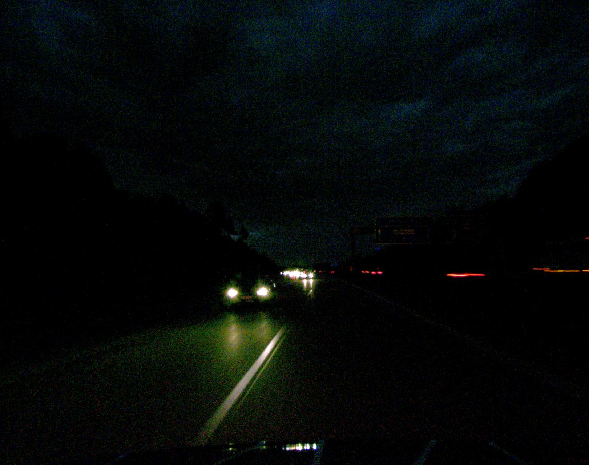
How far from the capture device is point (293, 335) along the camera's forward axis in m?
8.44

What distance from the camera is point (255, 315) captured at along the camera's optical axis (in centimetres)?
1289

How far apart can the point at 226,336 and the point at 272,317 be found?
333 centimetres

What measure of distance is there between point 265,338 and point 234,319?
4.07 metres

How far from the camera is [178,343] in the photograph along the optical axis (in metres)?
8.15

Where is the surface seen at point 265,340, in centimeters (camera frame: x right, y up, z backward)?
(-73, -263, -791)

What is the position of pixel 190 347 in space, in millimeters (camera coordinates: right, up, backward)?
(-2440, -2663, -7678)

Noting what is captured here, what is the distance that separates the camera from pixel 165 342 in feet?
27.5

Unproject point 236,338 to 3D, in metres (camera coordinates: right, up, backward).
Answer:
(-1.50, -2.71, -8.41)

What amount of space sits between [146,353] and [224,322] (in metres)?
4.37

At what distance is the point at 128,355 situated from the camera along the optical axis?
7212 mm

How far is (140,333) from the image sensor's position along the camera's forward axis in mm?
10055

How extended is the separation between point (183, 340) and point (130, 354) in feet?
4.83

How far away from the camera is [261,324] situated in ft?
34.8

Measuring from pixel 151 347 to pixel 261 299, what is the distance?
7152 millimetres

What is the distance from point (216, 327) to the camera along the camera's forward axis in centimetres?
1040

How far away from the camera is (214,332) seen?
31.3 ft
